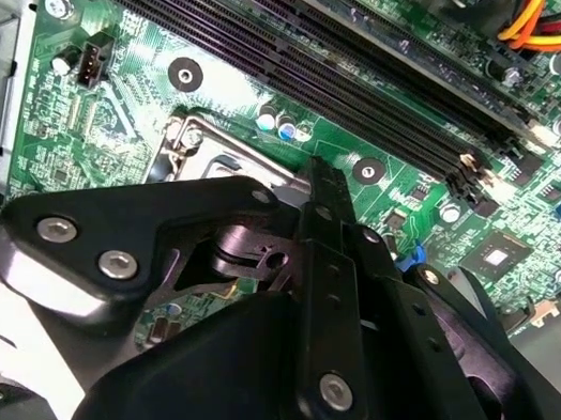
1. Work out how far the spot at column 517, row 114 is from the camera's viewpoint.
About 0.133 m
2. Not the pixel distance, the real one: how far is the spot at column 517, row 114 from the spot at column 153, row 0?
About 0.119 m
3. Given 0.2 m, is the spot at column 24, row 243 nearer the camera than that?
Yep
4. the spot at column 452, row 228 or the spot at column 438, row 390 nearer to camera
The spot at column 438, row 390
